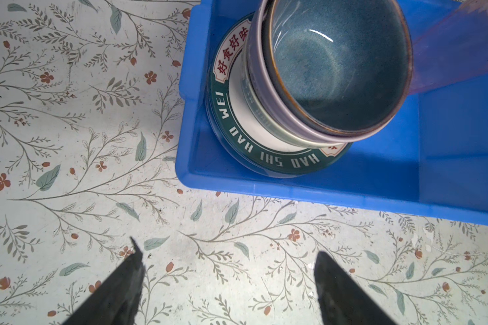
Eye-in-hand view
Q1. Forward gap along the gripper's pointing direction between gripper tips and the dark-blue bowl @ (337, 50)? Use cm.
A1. Roughly 19.6 cm

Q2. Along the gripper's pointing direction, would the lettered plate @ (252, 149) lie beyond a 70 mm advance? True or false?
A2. True

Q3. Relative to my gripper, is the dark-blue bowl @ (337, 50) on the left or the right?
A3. Right

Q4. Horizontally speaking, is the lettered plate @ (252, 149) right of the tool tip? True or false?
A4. True

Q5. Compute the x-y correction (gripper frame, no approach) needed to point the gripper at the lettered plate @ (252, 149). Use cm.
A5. Right 3.3 cm, then down 4.0 cm

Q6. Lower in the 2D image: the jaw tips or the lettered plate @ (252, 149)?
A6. The jaw tips

